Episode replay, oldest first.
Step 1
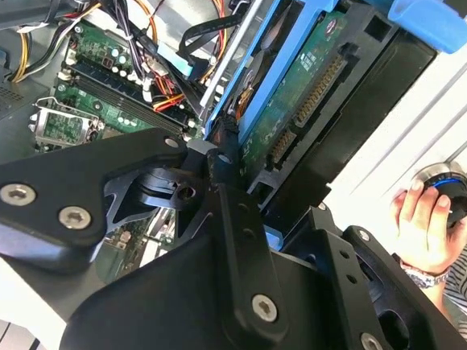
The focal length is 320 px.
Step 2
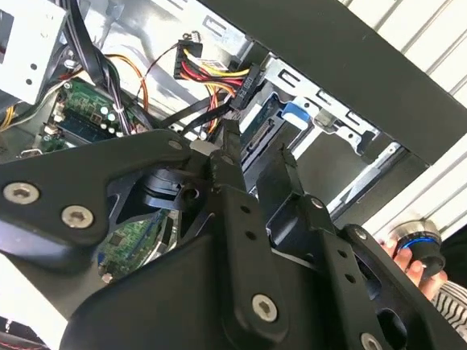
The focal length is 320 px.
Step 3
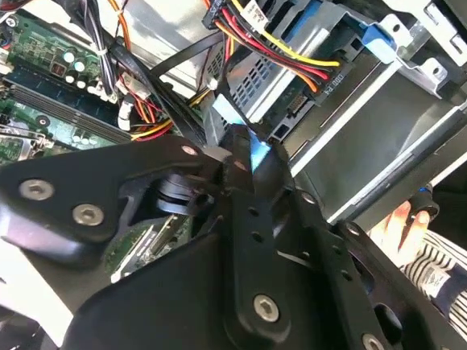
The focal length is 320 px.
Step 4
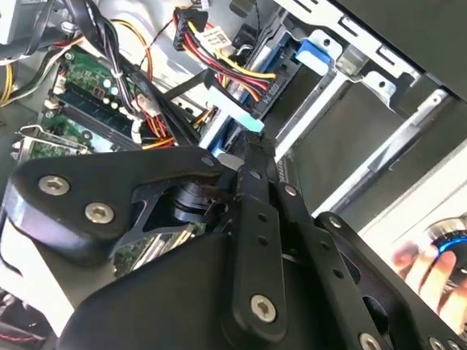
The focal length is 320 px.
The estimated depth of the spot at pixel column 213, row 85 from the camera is 17 cm.
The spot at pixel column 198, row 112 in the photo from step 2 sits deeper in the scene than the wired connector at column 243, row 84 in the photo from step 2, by 19 cm.
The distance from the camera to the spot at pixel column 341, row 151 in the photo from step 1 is 11 cm.
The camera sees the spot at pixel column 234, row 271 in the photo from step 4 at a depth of 7 cm.
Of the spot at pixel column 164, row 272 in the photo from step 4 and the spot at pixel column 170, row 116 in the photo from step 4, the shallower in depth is the spot at pixel column 164, row 272 in the photo from step 4.
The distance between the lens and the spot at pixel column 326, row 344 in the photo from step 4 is 7 cm.
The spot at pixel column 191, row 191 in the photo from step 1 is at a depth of 11 cm.
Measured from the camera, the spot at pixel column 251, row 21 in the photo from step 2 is 15 cm away.
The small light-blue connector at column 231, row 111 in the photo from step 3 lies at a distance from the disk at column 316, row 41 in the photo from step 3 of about 5 cm.
